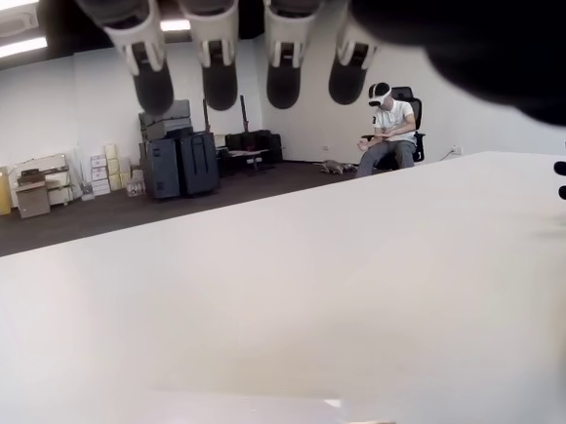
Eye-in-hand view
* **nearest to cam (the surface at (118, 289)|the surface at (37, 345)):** the surface at (37, 345)
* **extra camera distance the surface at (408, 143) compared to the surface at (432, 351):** 3471mm
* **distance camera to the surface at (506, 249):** 276mm
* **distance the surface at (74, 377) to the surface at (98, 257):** 228mm
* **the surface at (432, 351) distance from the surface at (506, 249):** 156mm
